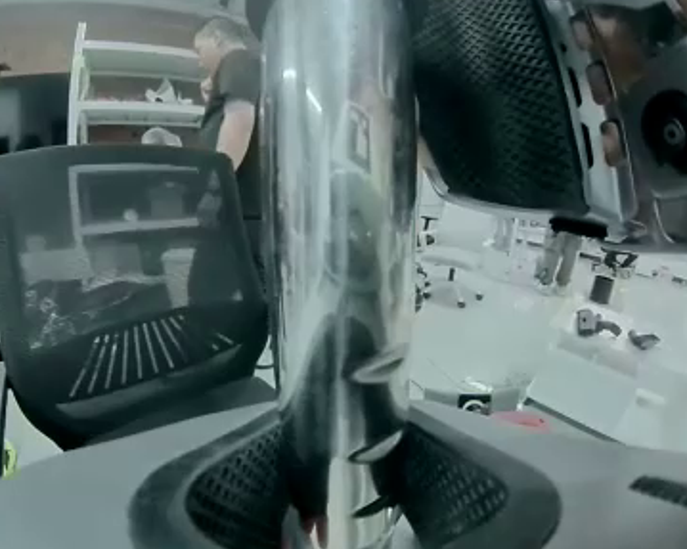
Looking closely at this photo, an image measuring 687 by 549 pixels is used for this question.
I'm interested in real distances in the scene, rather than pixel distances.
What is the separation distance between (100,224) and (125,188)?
8.7 cm

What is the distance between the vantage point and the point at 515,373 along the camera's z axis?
5.070ft

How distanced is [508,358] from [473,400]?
1187 millimetres

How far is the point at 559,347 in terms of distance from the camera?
3.934 ft

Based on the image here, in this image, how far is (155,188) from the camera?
514 mm

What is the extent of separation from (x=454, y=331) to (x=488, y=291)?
125.1cm

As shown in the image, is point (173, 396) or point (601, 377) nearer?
point (173, 396)

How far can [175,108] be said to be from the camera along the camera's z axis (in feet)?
6.09

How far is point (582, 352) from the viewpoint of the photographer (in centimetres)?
109.4

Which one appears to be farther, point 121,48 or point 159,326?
point 121,48

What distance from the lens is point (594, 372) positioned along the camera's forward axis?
3.403 feet

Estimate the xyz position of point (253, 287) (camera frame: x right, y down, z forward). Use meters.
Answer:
(-0.197, 0.030, 0.623)

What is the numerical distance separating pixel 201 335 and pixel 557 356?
57.51 inches

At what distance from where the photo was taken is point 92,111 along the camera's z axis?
1567 millimetres

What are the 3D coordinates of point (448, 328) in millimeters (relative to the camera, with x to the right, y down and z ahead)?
(788, 406, 2103)

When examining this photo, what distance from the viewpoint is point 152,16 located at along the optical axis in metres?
1.89

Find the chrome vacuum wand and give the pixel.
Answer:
(333, 159)

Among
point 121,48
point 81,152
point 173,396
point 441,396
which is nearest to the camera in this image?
point 81,152
